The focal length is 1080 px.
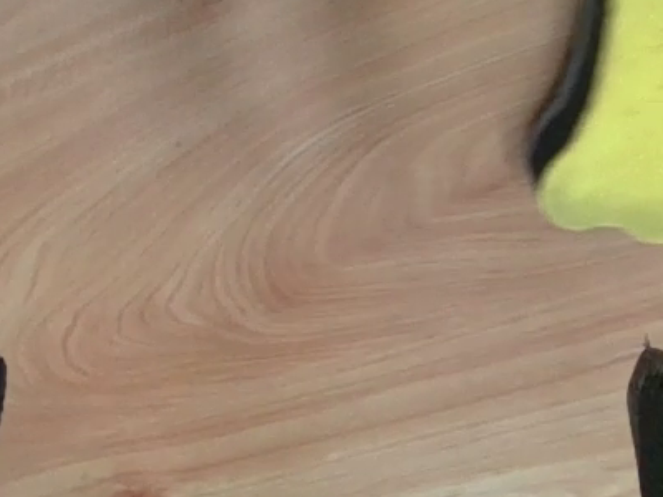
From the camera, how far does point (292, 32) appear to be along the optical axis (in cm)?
22.7

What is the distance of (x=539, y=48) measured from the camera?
0.23 m

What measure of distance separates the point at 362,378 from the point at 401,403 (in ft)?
0.04

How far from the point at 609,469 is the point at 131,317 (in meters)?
0.13

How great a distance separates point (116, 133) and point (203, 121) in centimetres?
2.0

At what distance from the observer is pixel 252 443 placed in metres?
0.28

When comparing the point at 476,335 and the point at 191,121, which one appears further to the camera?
the point at 476,335

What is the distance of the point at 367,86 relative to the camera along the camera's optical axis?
232mm

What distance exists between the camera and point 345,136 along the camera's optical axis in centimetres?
23.7

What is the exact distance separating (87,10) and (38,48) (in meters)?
0.01

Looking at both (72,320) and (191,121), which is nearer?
(191,121)

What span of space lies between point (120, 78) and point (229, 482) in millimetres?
114

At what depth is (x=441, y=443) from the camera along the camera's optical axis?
10.86 inches

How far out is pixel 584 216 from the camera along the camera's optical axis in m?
0.22

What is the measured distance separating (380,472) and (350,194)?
81mm

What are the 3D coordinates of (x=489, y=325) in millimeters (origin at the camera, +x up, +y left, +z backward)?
(-18, -38, -259)

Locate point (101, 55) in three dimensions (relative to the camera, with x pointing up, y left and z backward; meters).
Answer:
(0.042, 0.050, -0.231)

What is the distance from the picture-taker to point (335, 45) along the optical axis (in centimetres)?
22.8

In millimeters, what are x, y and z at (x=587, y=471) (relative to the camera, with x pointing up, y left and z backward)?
(-57, -66, -278)

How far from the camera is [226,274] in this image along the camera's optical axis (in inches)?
10.07
